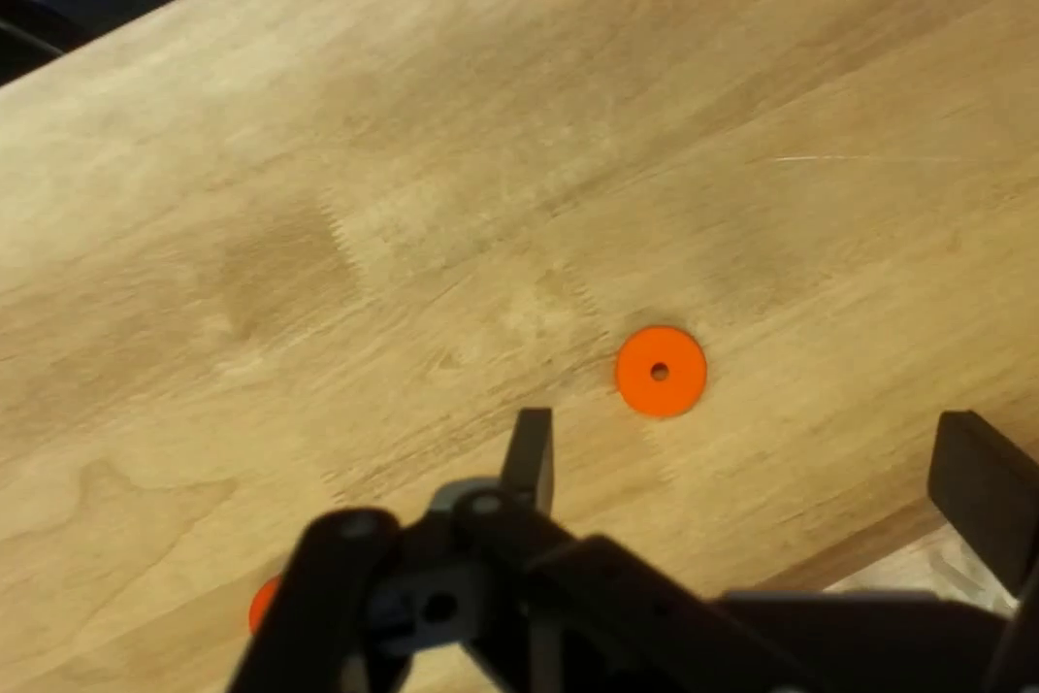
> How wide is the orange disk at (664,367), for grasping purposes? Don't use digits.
Thirty-seven millimetres
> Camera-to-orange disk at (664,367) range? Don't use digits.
Three hundred millimetres
